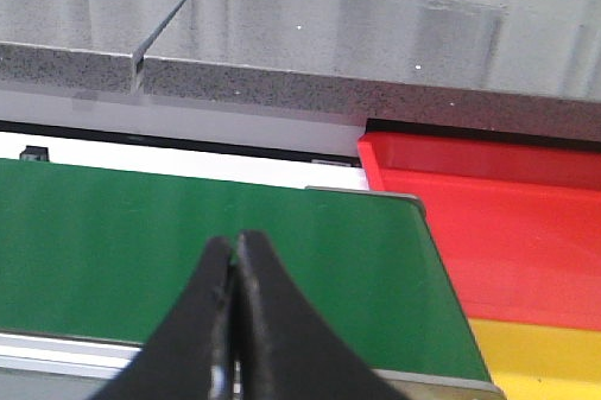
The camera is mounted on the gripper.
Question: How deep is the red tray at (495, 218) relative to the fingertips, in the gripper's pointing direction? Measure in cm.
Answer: 34.3 centimetres

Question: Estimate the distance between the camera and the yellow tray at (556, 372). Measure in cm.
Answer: 34.1 centimetres

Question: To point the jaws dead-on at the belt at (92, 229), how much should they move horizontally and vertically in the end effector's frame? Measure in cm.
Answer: left: 8.2 centimetres, down: 10.3 centimetres

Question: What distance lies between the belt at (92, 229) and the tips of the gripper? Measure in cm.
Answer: 23.1 centimetres

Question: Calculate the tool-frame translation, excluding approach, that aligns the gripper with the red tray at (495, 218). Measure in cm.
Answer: right: 22.0 centimetres, down: 18.3 centimetres

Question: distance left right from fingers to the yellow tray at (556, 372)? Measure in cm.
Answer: right: 18.5 centimetres

